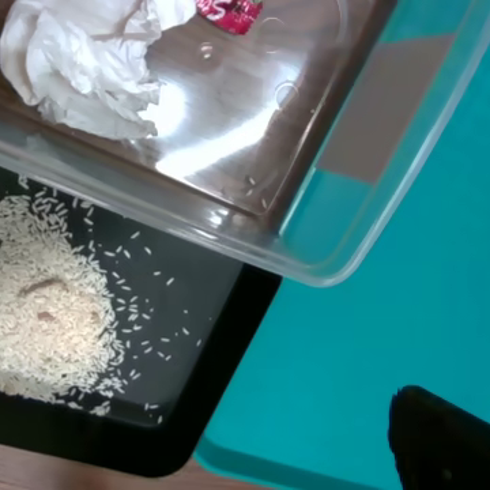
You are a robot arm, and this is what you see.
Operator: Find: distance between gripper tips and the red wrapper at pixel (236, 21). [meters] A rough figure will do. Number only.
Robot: 0.23
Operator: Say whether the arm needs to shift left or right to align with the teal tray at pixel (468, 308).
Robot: right
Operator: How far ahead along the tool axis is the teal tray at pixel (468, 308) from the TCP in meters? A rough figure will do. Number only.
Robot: 0.23
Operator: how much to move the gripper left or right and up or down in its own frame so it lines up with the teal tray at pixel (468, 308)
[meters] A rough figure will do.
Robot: right 0.24, down 0.13
